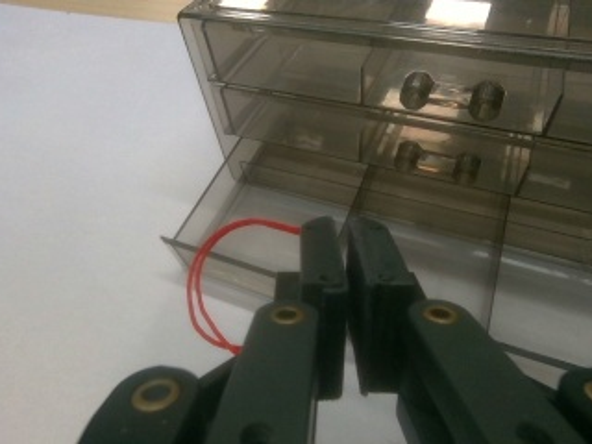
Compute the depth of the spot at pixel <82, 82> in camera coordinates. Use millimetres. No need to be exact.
Measured from the camera, the spot at pixel <82, 82> is 345 millimeters away.

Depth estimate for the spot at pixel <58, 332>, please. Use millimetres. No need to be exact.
The spot at pixel <58, 332> appears at a camera distance of 205 millimeters.

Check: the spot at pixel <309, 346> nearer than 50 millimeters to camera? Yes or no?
no

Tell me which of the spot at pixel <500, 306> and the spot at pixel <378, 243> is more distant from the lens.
In this photo, of the spot at pixel <500, 306> and the spot at pixel <378, 243>, the more distant one is the spot at pixel <500, 306>.

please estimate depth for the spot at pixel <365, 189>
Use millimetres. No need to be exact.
Measured from the camera, the spot at pixel <365, 189> is 227 millimeters away.

